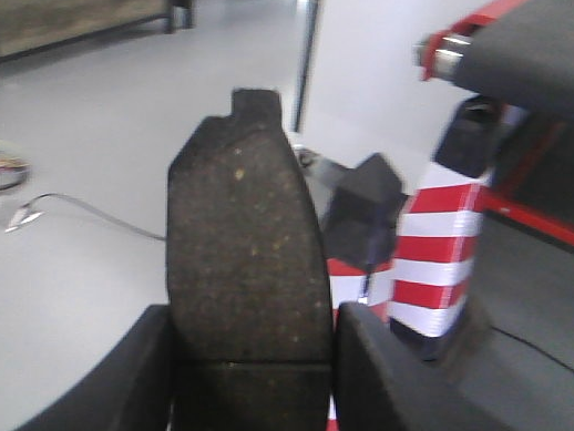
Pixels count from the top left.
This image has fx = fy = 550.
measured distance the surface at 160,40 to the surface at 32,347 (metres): 2.09
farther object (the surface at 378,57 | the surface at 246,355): surface at 378,57
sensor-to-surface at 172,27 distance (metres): 3.06
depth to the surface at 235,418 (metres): 0.12
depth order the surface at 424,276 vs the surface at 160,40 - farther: surface at 160,40
